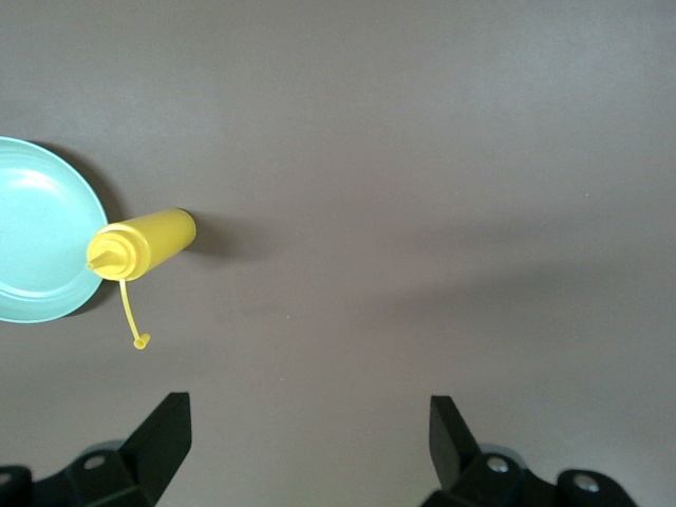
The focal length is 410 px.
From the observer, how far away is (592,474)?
0.10 meters

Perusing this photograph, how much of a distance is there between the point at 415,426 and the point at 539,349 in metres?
0.19

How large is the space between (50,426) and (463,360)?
1.721ft

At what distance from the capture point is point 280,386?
0.51 m

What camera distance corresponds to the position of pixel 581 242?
1.599ft

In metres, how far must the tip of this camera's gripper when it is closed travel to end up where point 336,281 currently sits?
0.32

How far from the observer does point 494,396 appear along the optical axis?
0.53m

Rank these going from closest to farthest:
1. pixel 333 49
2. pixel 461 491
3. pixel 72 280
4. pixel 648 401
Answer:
pixel 461 491 < pixel 333 49 < pixel 72 280 < pixel 648 401

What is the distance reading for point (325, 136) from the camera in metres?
0.44

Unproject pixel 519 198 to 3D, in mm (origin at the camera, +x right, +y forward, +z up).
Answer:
(206, 471, 66)

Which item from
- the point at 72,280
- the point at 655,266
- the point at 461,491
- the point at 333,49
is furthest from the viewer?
the point at 655,266

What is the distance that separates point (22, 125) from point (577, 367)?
70.8 cm

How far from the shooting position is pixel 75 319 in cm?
47.7

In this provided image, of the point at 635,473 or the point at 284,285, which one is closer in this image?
the point at 284,285

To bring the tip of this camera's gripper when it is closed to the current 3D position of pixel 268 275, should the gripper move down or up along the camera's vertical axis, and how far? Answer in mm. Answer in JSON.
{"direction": "up", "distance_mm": 37}

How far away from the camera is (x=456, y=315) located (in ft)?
1.64

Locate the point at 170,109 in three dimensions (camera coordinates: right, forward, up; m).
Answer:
(-0.180, 0.430, 0.155)

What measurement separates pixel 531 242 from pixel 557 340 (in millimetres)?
136

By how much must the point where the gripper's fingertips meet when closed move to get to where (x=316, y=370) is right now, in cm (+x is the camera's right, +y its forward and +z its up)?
(-2.0, 34.4, -8.3)

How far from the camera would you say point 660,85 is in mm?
451

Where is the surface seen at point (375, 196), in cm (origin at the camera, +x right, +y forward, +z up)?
(3.9, 46.2, 6.6)

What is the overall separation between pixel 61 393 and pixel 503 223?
572 mm

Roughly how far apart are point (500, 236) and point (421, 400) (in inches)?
9.08

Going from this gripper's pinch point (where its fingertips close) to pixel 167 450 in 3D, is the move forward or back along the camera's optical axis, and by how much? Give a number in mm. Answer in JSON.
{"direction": "back", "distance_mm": 34}

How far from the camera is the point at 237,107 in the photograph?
43.3 cm

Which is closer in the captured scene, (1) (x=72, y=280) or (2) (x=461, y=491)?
(2) (x=461, y=491)
